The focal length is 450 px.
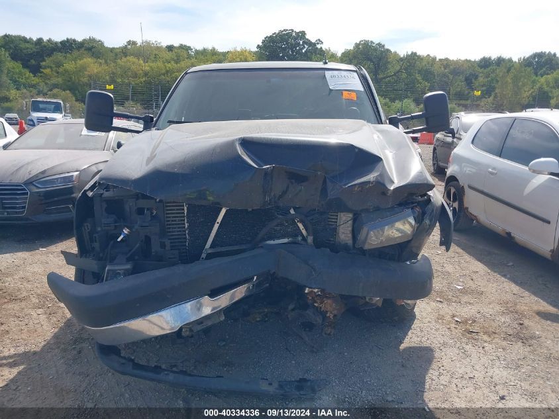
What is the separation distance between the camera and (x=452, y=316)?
3899mm

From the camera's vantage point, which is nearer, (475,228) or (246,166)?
(246,166)

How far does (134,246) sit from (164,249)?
198 millimetres

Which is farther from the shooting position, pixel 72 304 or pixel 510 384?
pixel 510 384

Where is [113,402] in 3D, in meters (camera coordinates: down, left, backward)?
(1.16, 1.00, -2.70)

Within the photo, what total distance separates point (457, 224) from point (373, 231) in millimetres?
4298

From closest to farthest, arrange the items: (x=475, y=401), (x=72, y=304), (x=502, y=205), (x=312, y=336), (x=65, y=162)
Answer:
(x=72, y=304)
(x=475, y=401)
(x=312, y=336)
(x=502, y=205)
(x=65, y=162)

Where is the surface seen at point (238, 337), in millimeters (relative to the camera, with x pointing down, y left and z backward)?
(965, 307, -3399)

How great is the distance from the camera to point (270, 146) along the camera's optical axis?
2.49m

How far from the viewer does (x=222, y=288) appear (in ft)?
8.43

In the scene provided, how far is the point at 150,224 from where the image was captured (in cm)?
269

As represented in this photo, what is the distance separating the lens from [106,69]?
4429 centimetres

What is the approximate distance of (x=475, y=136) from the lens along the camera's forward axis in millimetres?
6244

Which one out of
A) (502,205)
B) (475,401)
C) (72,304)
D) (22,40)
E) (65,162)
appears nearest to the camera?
(72,304)

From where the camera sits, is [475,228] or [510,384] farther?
[475,228]

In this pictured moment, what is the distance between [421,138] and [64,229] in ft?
52.3

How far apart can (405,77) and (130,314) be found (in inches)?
1848

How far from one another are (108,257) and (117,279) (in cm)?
30

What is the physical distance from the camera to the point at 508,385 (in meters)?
2.93

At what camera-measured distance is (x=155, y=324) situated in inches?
93.7

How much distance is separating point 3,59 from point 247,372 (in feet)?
189

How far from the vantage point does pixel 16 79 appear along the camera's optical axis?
184 feet

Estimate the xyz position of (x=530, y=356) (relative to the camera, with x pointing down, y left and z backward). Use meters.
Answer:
(1.07, -1.84, -3.29)
